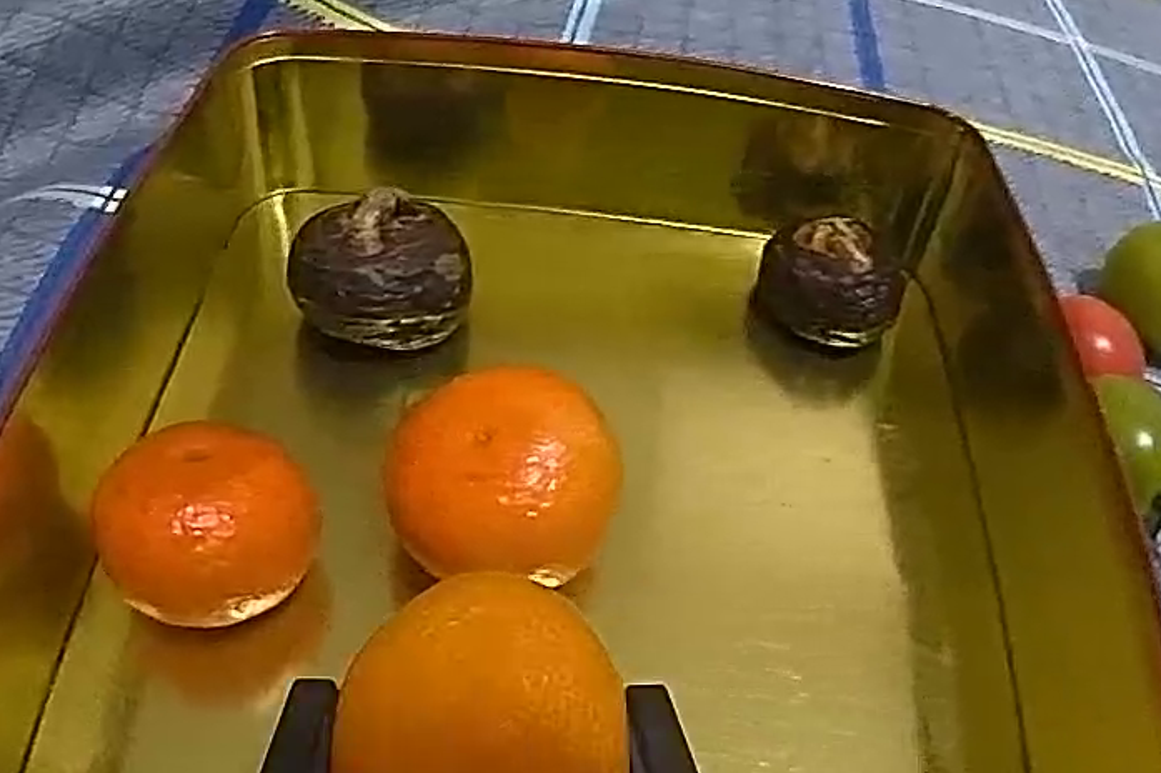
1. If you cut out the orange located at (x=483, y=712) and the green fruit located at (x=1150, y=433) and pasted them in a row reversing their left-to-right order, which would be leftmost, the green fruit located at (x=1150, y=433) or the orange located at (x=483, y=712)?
the green fruit
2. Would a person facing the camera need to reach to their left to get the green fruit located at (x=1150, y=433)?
yes
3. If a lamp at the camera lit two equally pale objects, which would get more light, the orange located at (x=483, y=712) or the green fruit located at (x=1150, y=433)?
the orange
